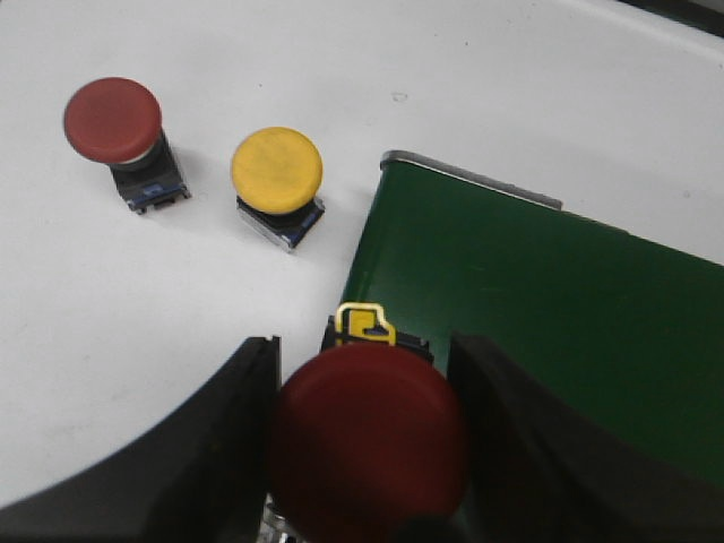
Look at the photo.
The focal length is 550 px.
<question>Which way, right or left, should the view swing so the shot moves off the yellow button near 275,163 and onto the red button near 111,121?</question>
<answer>Left.</answer>
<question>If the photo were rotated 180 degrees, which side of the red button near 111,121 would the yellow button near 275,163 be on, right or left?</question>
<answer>Left.</answer>
